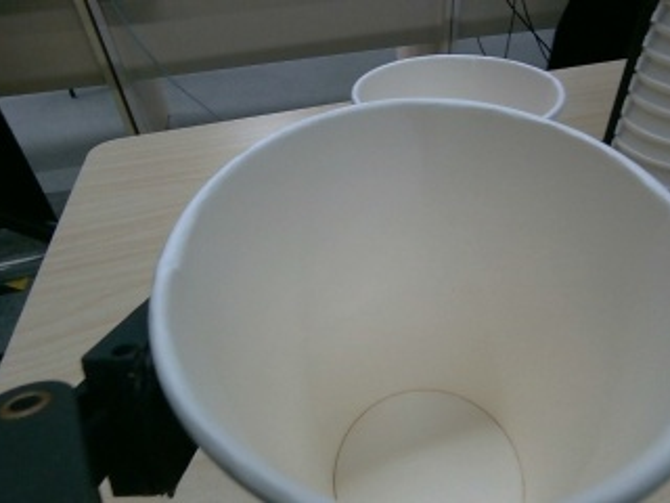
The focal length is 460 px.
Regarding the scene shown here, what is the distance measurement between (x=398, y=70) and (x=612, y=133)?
175mm

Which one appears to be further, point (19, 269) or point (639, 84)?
point (19, 269)

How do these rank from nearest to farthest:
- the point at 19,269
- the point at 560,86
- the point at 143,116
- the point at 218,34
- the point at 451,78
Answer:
the point at 560,86
the point at 451,78
the point at 19,269
the point at 218,34
the point at 143,116

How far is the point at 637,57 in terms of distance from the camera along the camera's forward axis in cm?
25.9

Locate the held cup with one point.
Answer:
(436, 315)

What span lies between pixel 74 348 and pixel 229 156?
0.635 feet

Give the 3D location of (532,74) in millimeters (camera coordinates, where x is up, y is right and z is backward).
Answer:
(77, 86, -191)

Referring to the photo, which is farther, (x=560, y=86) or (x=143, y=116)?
(x=143, y=116)

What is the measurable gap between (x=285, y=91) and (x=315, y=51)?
26.97 inches

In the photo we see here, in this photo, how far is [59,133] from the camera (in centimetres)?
235.7

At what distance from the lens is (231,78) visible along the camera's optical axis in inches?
98.46

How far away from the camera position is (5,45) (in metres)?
1.712

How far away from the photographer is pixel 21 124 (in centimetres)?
247.6

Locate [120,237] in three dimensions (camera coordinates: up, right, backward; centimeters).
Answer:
(0.9, -13.7, -30.5)

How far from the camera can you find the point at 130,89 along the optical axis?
1.838m

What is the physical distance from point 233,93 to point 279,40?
0.755m

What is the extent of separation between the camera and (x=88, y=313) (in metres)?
0.254

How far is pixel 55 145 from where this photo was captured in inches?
88.70
